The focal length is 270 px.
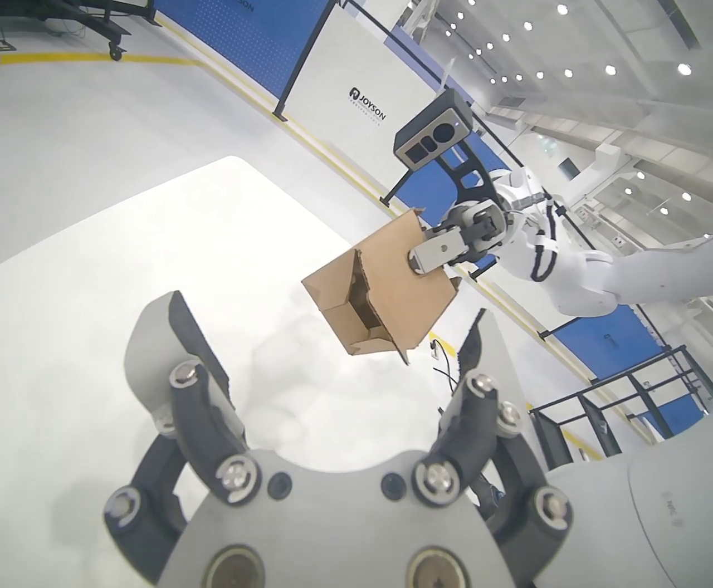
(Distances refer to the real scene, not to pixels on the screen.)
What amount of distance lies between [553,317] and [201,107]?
14.860 ft

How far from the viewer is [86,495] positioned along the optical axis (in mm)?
170

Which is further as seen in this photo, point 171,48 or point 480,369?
point 171,48

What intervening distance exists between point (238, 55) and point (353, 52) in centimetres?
113.5

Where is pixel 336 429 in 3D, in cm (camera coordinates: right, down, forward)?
(-0.6, 16.6, 33.7)

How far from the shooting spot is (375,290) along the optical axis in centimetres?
17.6

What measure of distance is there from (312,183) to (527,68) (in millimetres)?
5131

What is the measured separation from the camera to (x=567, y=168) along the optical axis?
435.8cm

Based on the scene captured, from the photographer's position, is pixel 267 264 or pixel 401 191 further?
pixel 401 191

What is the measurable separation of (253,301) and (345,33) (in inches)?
116.93

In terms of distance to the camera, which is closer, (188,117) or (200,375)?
(200,375)

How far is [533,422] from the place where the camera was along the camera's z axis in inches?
81.42

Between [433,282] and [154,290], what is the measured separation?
294 mm

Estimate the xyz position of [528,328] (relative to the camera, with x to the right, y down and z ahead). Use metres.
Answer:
(2.496, 0.392, 3.454)

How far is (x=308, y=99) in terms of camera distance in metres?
2.594

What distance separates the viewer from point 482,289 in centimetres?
336.9

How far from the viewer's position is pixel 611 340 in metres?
3.179

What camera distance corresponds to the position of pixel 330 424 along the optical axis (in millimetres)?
336

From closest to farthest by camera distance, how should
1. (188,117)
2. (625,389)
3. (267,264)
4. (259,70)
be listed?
(267,264) → (188,117) → (259,70) → (625,389)

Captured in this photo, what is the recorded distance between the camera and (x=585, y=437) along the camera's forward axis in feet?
7.579

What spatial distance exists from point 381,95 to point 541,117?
4.101 metres

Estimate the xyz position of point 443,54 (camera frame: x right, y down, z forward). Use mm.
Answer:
(1931, -4605, 4739)

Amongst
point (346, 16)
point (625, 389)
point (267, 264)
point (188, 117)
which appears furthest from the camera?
point (625, 389)
